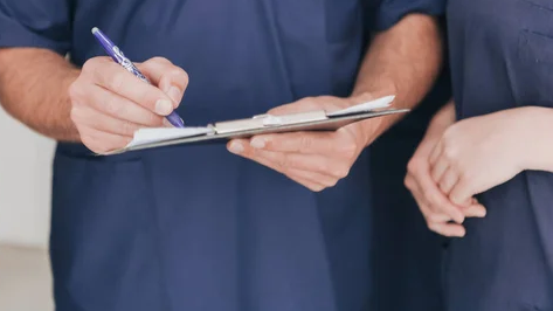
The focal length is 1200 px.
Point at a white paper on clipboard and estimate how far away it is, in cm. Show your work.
Position in the image: (212, 131)
Edges: (123, 150), (394, 98)
Size in pixels = sqrt((394 - 123)^2 + (150 - 98)^2) = 276 px
Real size ≈ 26.0 cm
Depth = focal length * real size / size in pixels = 1200 * 26.0 / 276 = 113.0 cm
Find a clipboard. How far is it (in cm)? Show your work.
Position in the image: (260, 126)
Edges: (101, 154), (407, 110)
Size in pixels = sqrt((407 - 101)^2 + (154 - 110)^2) = 309 px
Real size ≈ 30.3 cm
Depth = focal length * real size / size in pixels = 1200 * 30.3 / 309 = 117.7 cm
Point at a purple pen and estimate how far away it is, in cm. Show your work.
Position in the image: (130, 68)
Edges: (94, 27), (182, 126)
Size in pixels = sqrt((182 - 94)^2 + (126 - 27)^2) = 132 px
Real size ≈ 13.4 cm
Depth = focal length * real size / size in pixels = 1200 * 13.4 / 132 = 121.8 cm
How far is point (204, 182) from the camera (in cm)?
149.1
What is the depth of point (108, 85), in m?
1.20
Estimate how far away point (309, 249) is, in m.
1.50
